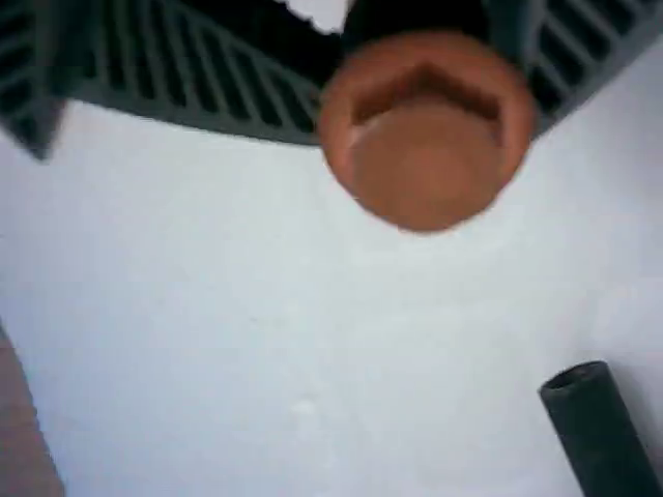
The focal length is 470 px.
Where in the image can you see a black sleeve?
(596,429)

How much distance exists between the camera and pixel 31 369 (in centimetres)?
19.5
